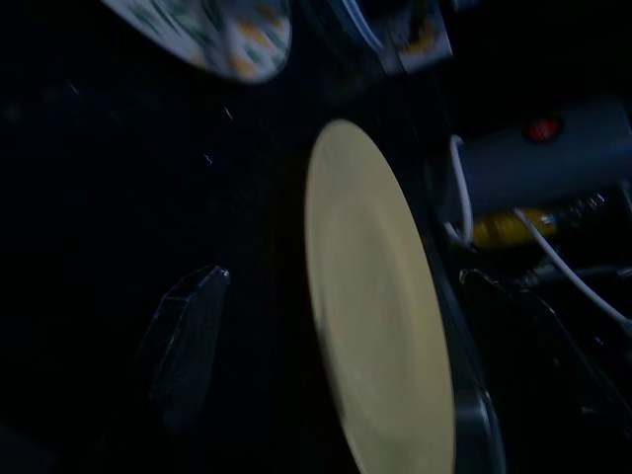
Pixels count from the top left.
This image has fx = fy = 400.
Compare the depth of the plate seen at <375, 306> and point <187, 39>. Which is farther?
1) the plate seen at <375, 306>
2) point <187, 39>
1)

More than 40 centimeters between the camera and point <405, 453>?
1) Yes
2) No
2)

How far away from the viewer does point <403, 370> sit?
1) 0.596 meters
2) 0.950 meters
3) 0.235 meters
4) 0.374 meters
3)

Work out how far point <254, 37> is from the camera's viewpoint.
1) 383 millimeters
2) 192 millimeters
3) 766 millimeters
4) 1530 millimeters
2)

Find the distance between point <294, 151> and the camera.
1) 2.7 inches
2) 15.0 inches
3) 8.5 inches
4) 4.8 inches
3)

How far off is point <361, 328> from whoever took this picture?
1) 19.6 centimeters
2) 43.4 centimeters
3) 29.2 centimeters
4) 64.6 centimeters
1)

